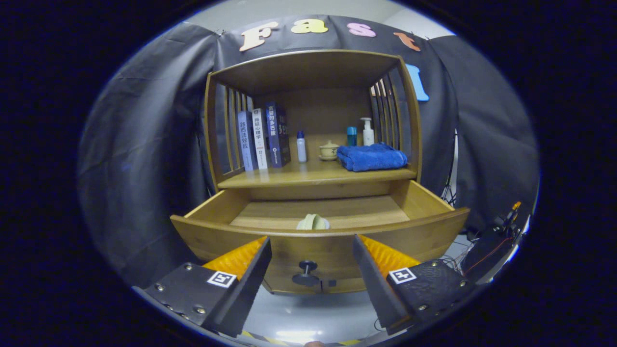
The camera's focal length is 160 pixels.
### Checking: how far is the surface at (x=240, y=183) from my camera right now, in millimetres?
377 millimetres

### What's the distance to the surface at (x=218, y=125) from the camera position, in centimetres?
68 centimetres

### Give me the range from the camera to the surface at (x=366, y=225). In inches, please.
14 inches

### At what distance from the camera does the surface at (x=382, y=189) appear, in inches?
19 inches

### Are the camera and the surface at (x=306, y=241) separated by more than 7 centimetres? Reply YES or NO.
YES

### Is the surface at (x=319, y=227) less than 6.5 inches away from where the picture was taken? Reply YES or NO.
NO

